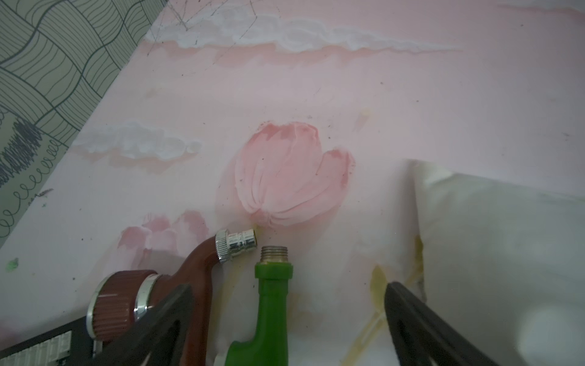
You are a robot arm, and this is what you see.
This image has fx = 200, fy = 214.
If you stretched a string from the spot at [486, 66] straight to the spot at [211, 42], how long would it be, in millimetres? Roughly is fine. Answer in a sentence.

The direct distance between the spot at [486, 66] and the spot at [211, 42] works out to 345 mm.

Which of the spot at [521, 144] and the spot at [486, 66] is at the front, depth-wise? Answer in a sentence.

Comparing the spot at [521, 144] with the spot at [486, 66], the nearer to the camera is the spot at [521, 144].

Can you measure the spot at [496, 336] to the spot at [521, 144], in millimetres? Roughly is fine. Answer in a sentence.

From the spot at [496, 336] to the spot at [521, 144] it is 183 mm.

